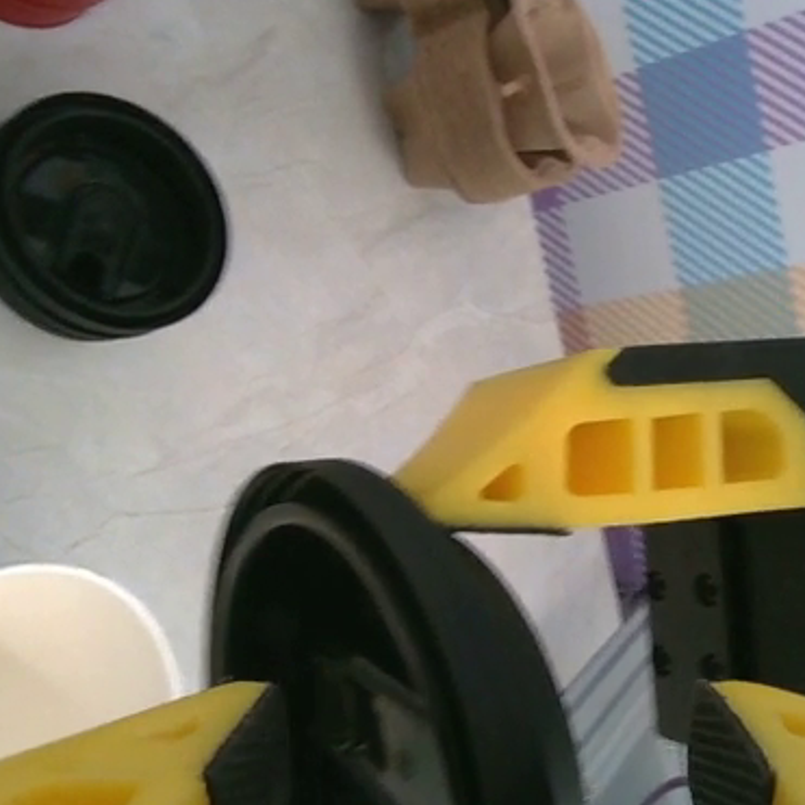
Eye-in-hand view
(1) Does the black lid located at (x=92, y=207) show up to the left of the hand in the frame?
Solution: yep
(2) Is 50 cm of forward travel enough to carry the fingertips beyond the point where they line up with the black lid?
Solution: yep
